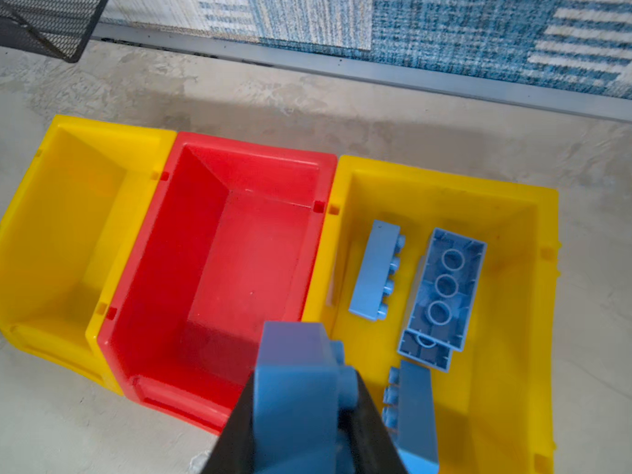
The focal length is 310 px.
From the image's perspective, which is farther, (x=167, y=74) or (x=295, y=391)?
(x=167, y=74)

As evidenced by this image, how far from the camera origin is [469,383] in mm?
218

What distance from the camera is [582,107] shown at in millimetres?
275

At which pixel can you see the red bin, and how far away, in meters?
(244,252), 0.270 meters

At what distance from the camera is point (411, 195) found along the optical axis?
0.195m

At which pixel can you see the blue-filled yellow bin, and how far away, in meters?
(500, 328), 0.187 meters

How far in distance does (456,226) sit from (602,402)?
0.138m

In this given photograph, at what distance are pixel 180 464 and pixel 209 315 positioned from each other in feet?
0.342

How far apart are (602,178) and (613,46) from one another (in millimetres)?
98

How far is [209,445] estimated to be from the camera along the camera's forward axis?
241mm

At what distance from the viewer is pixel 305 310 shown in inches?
6.73

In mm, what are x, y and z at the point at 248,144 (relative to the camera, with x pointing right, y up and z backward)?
(-46, 59, -206)

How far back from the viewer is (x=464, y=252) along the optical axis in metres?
0.204

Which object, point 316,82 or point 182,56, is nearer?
point 316,82

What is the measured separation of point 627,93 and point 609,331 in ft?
0.646

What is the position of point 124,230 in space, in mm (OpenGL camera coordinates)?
(-191, 7, -299)

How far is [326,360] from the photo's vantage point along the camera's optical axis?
80mm

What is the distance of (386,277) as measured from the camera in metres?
0.211

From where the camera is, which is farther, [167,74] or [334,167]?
[167,74]

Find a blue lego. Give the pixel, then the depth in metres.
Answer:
(291, 390), 0.076 metres
